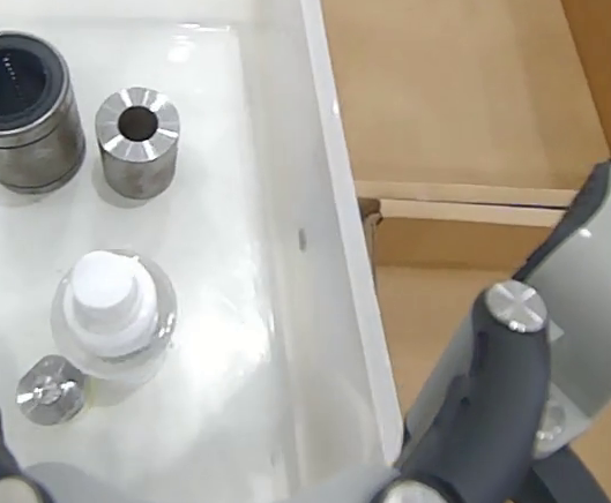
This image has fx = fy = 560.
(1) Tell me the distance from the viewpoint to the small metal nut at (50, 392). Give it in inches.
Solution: 8.3
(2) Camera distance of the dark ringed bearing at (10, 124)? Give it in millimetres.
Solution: 207
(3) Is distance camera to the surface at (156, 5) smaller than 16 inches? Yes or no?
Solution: Yes
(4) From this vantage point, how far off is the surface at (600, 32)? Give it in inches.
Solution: 14.0
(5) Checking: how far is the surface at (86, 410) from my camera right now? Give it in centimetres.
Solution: 25.7
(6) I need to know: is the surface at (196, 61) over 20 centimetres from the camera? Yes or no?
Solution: Yes
